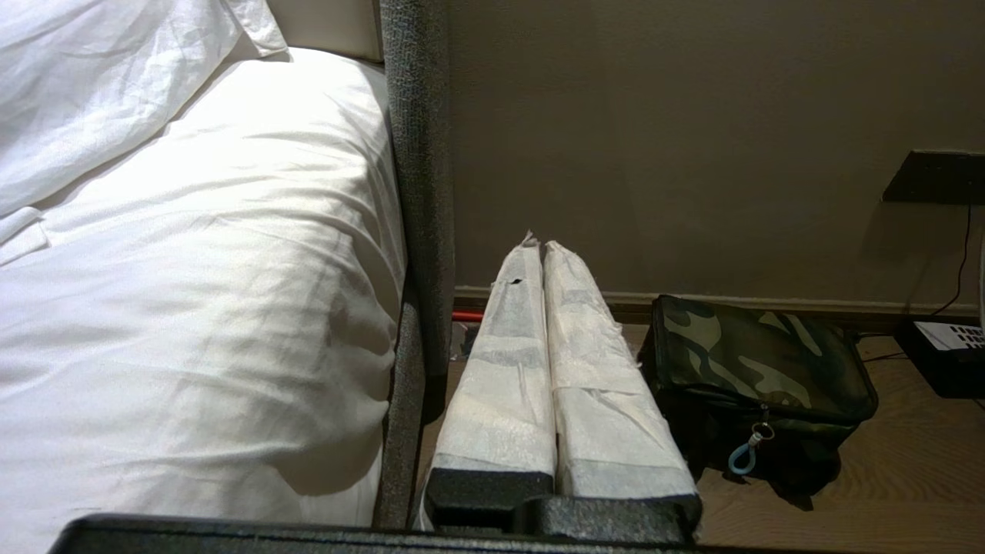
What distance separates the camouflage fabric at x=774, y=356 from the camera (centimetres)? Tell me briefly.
The camouflage fabric at x=774, y=356 lies at roughly 77cm from the camera.
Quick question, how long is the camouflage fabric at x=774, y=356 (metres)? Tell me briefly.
In the real world, the longest dimension of the camouflage fabric at x=774, y=356 is about 0.31m.
